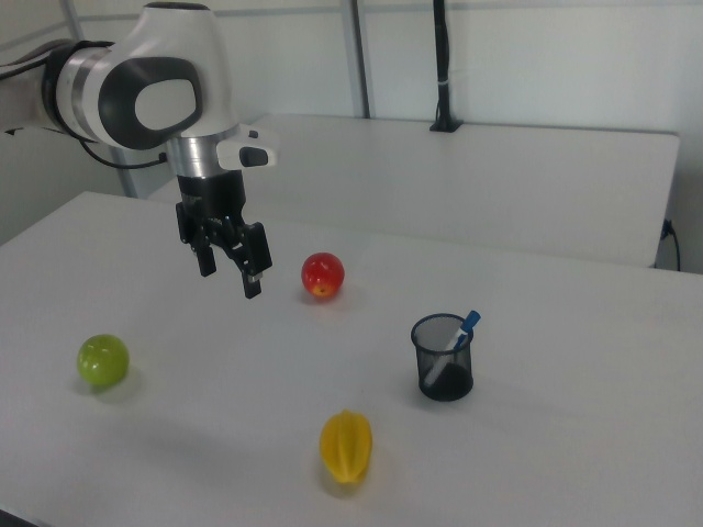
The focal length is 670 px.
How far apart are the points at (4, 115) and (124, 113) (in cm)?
12.8
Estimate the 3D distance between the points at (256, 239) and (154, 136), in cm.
18.2
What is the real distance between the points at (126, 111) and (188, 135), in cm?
10.4
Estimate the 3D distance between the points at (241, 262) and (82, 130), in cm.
23.7
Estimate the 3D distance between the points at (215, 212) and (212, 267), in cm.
13.9
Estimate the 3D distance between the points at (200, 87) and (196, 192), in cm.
12.7
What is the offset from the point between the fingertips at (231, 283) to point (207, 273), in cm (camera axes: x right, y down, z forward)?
-3.6, -1.3, 2.1
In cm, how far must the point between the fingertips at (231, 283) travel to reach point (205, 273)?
4.4
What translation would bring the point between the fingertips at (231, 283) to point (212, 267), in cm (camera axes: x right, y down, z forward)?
-3.0, -2.1, 2.5
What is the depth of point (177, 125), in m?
0.673
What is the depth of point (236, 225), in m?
0.799
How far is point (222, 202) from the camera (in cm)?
77.9
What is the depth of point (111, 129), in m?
0.639
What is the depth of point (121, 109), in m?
0.631
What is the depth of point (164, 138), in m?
0.680
